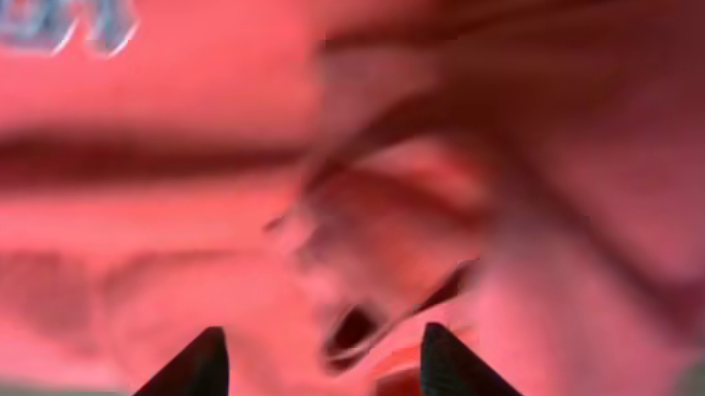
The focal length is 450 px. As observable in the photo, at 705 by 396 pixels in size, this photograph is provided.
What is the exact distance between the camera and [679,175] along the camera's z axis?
0.536ft

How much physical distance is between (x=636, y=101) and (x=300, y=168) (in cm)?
11.8

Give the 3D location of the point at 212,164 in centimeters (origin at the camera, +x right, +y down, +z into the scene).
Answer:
(-5.2, -1.2, 16.2)

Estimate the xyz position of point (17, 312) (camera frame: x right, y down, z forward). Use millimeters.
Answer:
(-142, 49, 178)

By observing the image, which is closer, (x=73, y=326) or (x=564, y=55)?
(x=564, y=55)

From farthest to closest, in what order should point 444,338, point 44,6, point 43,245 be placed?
point 43,245 > point 44,6 > point 444,338

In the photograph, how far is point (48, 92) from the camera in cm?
15.2

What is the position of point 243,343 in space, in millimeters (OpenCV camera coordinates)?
(-46, 61, 184)

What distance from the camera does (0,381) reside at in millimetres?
227

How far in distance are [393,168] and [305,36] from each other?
2.13 inches

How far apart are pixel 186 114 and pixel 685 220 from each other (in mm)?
185

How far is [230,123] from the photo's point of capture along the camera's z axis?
160 mm

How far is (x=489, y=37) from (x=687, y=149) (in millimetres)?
79

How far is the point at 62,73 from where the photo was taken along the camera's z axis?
14.9 centimetres

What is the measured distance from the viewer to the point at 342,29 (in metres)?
0.153

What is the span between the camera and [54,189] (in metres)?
0.162

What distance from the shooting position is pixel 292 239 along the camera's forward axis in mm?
160

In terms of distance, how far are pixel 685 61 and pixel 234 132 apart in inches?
6.05

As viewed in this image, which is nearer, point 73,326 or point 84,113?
point 84,113

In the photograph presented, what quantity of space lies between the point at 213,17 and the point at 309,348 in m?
0.133

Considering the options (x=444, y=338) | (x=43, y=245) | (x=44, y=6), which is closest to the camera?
(x=444, y=338)

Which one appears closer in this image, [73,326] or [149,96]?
[149,96]

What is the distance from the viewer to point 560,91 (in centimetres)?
15.9
